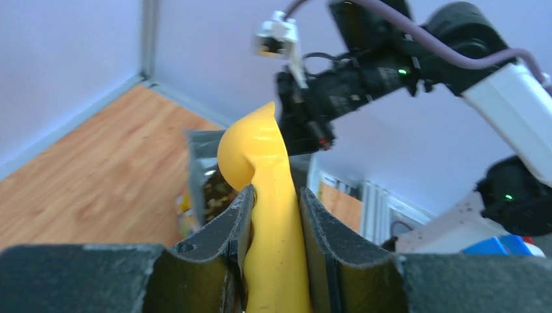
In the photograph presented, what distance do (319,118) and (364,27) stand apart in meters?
0.10

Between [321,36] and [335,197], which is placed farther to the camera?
[335,197]

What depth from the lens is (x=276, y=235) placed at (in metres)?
0.11

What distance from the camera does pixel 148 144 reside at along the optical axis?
65.7 cm

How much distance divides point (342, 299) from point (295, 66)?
0.929ft

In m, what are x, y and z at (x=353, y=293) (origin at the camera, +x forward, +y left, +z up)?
(0.050, -0.013, -0.024)

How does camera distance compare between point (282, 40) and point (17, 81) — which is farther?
point (17, 81)

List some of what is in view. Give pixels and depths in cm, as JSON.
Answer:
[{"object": "scoop", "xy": [261, 156], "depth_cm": 16.0}]

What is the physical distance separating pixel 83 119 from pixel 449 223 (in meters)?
0.77

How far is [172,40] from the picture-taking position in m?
0.74

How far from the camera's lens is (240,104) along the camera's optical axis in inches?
32.30

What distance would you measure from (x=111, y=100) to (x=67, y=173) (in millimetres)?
236

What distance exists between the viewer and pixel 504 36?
0.54 m

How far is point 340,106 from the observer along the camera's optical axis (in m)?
0.32

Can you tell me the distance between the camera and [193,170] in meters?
0.36

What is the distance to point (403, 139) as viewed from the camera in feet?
2.46

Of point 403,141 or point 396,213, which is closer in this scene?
point 403,141

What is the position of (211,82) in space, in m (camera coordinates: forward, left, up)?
(0.797, 0.196, 0.217)
